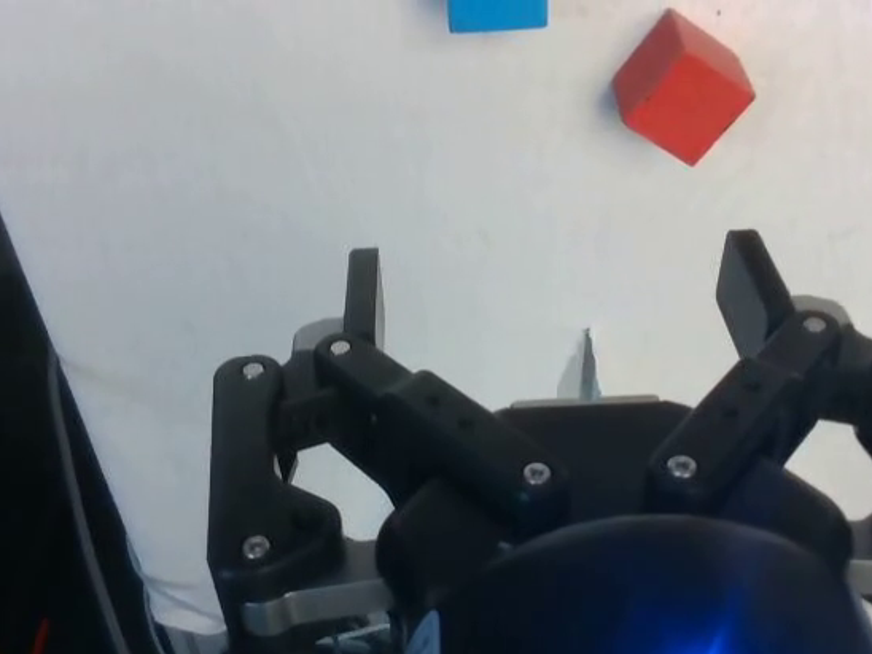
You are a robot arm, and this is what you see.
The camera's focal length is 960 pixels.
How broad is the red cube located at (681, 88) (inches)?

2.6 inches

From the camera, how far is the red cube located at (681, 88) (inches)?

19.6 inches

